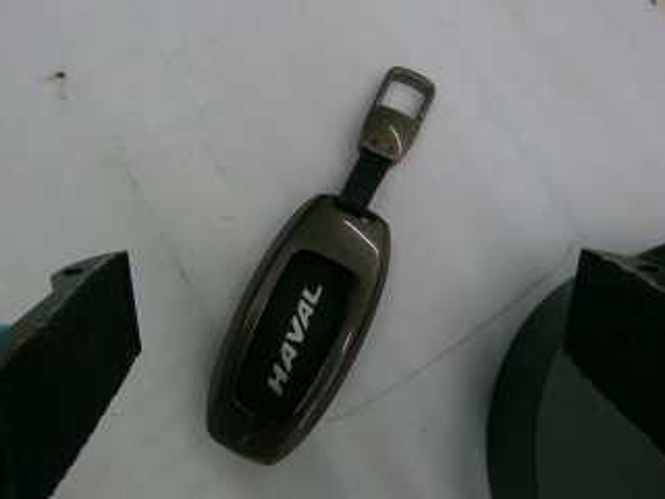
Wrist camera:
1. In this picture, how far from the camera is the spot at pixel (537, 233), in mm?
about 177 mm
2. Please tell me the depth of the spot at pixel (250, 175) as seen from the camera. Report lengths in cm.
about 16.8 cm
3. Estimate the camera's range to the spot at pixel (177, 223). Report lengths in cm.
about 16.0 cm
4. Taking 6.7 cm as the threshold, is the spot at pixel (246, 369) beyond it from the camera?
yes
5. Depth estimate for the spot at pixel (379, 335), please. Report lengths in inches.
about 6.3 in
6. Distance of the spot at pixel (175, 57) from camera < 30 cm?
yes
